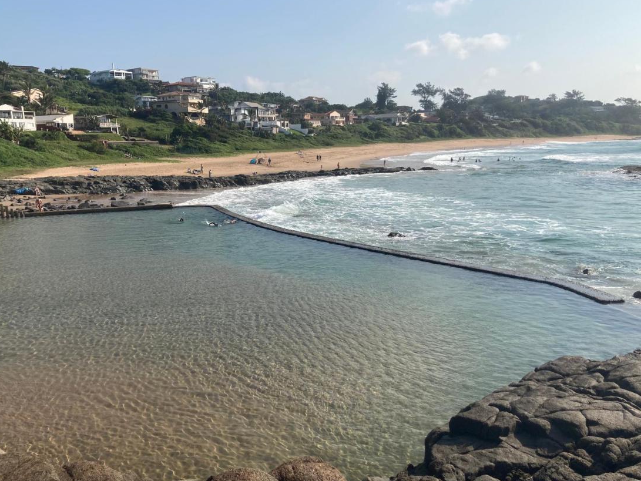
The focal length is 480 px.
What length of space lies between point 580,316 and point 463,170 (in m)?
52.9

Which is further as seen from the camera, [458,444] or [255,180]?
[255,180]

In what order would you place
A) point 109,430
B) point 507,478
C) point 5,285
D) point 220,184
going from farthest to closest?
1. point 220,184
2. point 5,285
3. point 109,430
4. point 507,478

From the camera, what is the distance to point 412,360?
11.7 meters

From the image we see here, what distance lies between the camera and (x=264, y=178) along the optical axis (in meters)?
51.2

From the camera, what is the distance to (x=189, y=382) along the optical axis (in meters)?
10.7

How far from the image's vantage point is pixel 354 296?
53.4 ft

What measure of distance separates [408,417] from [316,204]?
28625 mm

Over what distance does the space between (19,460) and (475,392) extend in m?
8.29

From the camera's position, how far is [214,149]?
71.0m

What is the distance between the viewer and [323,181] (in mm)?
52293

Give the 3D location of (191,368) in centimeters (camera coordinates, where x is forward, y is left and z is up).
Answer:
(1133, 304, -302)

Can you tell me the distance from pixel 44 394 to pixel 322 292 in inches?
353

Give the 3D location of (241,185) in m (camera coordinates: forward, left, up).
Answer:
(48.94, 8.07, 5.66)

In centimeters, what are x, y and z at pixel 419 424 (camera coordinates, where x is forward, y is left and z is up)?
(932, -190, -352)

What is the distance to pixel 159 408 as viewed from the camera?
972 centimetres

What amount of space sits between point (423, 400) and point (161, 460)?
5205 millimetres

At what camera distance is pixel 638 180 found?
164ft

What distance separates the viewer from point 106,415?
31.1 feet

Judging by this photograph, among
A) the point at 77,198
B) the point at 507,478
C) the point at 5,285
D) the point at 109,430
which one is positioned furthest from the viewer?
the point at 77,198

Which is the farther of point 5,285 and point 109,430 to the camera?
point 5,285

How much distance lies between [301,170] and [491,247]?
40.7 m
